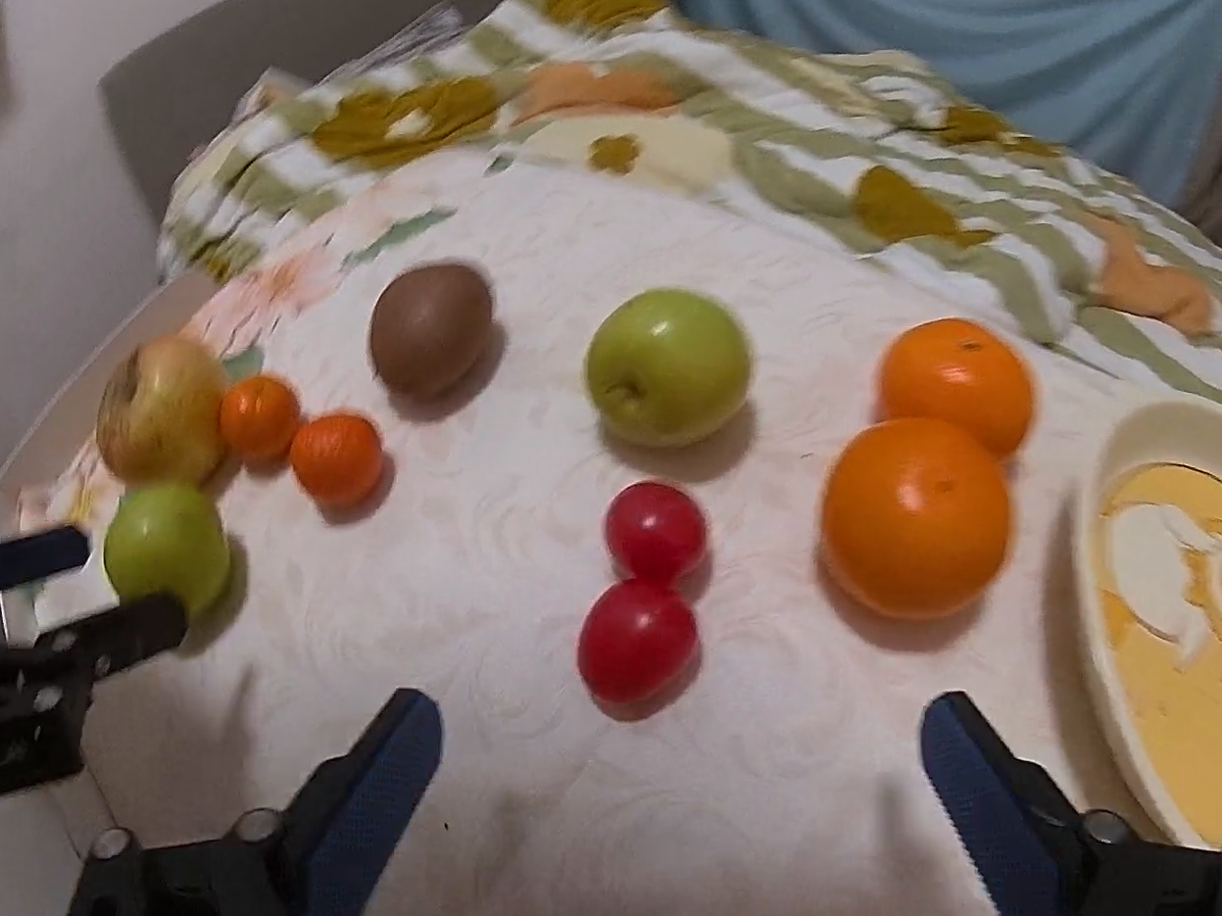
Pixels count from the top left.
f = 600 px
<question>To guide a person at the camera from the green apple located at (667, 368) to the kiwi, do I say go right or left?</question>
<answer>left</answer>
<question>If this photo were rotated a quarter turn counterclockwise, would the kiwi end up above or below the green apple?</question>
<answer>below</answer>
